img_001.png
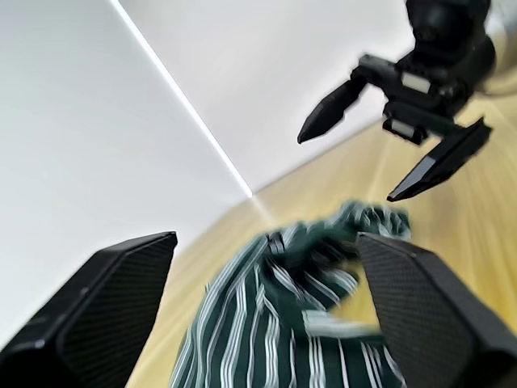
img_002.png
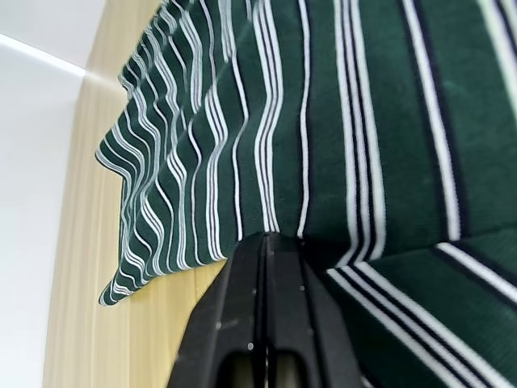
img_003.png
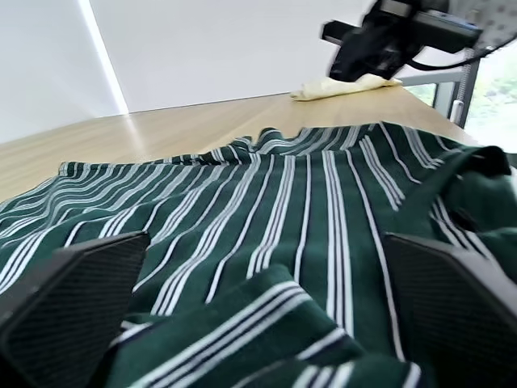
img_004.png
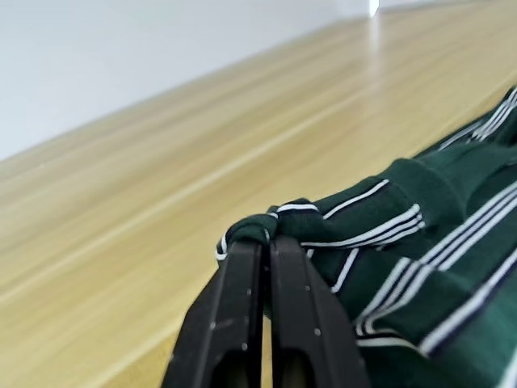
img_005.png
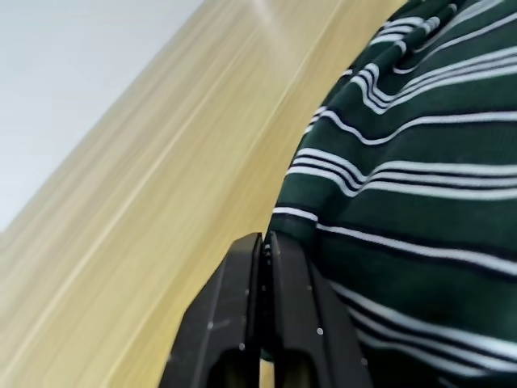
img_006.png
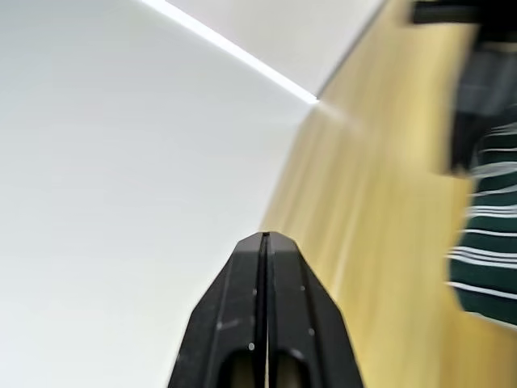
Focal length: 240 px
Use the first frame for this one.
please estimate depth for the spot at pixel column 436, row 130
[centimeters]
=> 18.6
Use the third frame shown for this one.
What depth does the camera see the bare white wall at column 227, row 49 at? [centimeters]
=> 74.7
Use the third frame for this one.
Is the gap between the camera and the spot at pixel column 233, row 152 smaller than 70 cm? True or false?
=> True
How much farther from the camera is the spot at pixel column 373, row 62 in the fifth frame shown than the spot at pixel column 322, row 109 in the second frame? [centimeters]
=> 4.5
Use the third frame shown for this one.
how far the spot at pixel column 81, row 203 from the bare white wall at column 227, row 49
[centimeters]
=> 71.8
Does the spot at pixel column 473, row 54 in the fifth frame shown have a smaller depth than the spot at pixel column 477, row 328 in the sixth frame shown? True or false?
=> True
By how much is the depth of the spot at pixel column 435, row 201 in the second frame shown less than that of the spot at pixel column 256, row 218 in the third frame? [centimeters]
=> 9.4
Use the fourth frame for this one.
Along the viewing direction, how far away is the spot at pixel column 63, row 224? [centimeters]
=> 24.0
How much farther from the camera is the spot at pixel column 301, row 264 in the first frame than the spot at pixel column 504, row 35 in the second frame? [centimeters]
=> 18.9
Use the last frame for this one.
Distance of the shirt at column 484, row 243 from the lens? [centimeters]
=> 17.3
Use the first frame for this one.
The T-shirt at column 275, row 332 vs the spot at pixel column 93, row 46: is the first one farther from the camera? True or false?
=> False
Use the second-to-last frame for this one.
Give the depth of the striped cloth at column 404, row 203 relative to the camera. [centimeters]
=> 8.5
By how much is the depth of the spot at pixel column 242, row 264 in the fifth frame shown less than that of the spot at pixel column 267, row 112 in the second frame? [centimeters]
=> 3.4
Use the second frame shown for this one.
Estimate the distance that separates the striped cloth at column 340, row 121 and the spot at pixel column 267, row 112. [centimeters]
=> 3.6
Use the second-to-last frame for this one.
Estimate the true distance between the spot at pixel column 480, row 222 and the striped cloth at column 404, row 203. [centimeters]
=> 2.1
